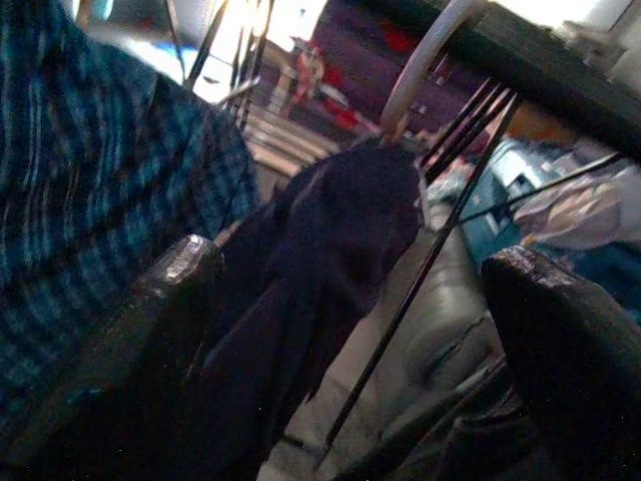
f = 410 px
Between the surface at x=590, y=230 and the surface at x=546, y=347, the nearer to the camera turns out to be the surface at x=546, y=347.
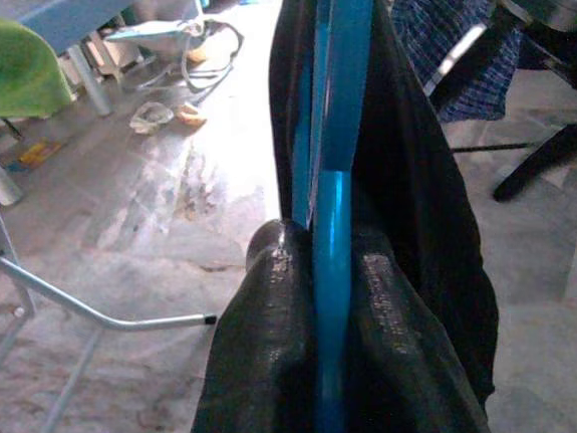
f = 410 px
Between the surface at x=169, y=167 and the surface at x=165, y=302, the nearer to the camera turns out to be the surface at x=165, y=302.
